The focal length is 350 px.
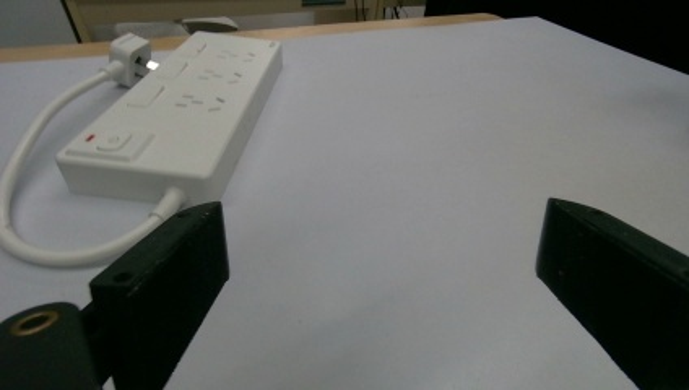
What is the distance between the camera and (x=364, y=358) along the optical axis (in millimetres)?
155

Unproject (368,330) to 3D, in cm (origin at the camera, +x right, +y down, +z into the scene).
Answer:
(1.1, 6.3, 16.5)

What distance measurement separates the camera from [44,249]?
17.1cm

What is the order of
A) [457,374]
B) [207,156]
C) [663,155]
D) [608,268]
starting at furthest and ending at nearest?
1. [663,155]
2. [207,156]
3. [457,374]
4. [608,268]

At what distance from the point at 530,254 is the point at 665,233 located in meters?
0.110

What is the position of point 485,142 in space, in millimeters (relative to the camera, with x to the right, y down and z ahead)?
(119, -45, 300)

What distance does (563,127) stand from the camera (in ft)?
1.099

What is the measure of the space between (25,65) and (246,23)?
1876mm

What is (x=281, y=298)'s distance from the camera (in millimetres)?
173

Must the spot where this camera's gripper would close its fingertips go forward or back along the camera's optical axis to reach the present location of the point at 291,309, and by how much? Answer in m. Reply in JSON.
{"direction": "forward", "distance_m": 0.055}

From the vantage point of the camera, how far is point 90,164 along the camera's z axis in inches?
7.69

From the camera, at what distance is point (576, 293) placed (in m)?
0.083

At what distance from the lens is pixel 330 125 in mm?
294

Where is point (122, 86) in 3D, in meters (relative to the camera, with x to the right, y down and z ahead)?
(-0.192, -0.094, 0.302)

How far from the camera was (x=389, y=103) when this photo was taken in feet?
1.092

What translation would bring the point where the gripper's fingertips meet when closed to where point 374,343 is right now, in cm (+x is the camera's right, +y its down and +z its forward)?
(0.4, 6.0, 4.7)

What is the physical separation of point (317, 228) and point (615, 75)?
47.5 cm

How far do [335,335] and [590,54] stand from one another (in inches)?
22.60

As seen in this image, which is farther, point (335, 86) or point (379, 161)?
point (335, 86)

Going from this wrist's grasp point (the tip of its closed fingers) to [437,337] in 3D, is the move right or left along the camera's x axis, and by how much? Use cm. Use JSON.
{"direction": "right", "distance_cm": 3.4}

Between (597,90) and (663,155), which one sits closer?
(663,155)

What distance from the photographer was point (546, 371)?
0.521 feet

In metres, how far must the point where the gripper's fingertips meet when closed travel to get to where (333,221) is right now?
0.102

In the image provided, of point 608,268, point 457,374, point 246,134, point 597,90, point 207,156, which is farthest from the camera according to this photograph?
point 597,90

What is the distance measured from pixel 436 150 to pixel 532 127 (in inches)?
4.54

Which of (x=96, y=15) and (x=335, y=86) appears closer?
(x=335, y=86)

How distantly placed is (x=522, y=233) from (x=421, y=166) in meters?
0.083
